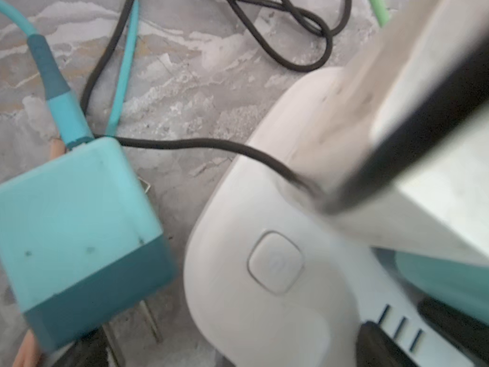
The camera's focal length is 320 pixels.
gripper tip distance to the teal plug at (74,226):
2.1 inches
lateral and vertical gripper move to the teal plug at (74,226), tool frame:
1.7 inches left, 1.3 inches up
